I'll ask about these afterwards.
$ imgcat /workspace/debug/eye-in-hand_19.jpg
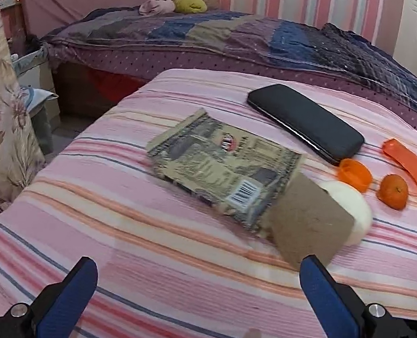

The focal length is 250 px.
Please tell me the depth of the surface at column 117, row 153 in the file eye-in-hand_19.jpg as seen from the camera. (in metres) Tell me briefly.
It's 0.226m away.

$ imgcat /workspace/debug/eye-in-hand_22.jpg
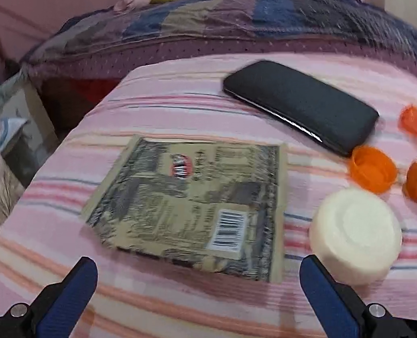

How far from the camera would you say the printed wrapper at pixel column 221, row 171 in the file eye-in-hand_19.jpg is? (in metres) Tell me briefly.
Roughly 0.211m from the viewpoint.

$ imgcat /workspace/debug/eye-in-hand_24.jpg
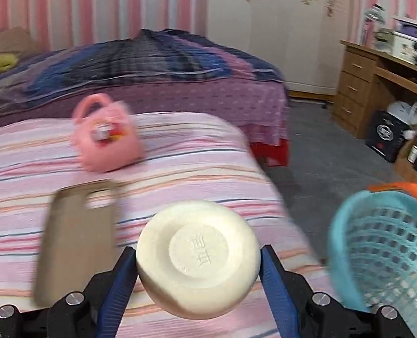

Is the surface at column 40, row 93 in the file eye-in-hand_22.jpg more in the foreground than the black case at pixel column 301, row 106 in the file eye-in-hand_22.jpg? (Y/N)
N

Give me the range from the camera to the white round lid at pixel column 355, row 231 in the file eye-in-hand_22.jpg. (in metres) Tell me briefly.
It's roughly 0.114m from the lens.

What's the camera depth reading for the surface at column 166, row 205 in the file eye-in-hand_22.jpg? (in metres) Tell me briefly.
Looks like 0.152m.

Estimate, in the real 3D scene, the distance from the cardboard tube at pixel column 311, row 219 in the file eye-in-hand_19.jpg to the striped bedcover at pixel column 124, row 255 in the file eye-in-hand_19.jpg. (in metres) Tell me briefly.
Looks like 0.122m.

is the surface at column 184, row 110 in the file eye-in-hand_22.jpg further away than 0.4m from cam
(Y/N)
N

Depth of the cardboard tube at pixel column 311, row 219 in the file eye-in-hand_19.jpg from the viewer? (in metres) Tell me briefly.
Approximately 0.147m.

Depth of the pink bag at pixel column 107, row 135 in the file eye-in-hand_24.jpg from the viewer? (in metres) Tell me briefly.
It's roughly 0.253m from the lens.

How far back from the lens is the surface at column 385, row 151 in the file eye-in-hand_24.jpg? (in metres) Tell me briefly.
Depth: 1.487m.

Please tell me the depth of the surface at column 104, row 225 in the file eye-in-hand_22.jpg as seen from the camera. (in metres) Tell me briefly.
0.143m.

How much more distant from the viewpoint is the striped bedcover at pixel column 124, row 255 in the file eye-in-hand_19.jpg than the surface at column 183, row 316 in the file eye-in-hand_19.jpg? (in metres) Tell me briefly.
0.026m, approximately.

